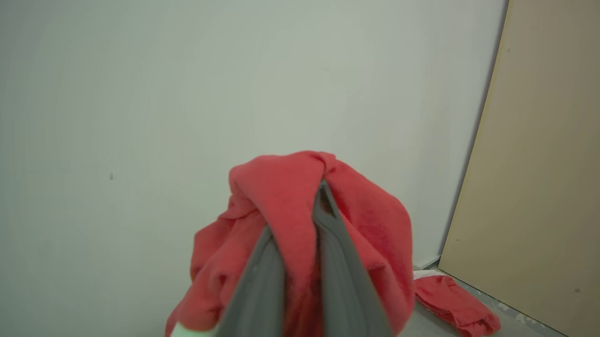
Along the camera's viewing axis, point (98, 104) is 31.0 cm out.
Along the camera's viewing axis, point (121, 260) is 36.1 cm out.
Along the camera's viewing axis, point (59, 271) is 31.3 cm out.
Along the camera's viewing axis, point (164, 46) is 34.1 cm out.
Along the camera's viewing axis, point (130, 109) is 33.3 cm out.
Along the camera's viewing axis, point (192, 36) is 36.0 cm out.
